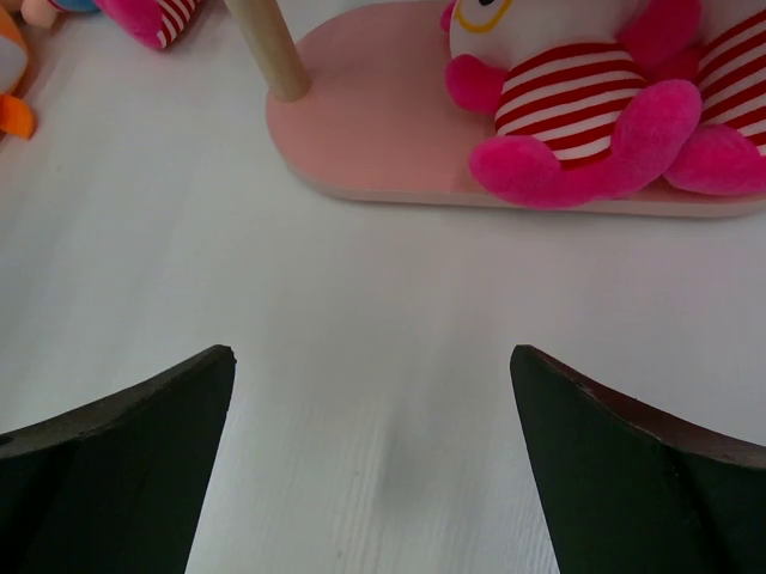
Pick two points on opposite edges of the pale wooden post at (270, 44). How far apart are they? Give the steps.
True span ≈ 3.0 cm
Endpoints: (251, 54), (290, 35)
Apparent span = sqrt((290 - 251)^2 + (54 - 35)^2) = 43 px
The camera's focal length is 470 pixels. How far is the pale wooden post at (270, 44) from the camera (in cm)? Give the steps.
Distance from the camera = focal length * true span / apparent span = 470 * 3.0 / 43 = 32.8 cm
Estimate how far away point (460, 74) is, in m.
0.284
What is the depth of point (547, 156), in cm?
24.7
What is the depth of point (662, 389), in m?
0.271
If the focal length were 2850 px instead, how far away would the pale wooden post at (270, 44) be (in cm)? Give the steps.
Distance from the camera = focal length * true span / apparent span = 2850 * 3.0 / 43 = 198.8 cm
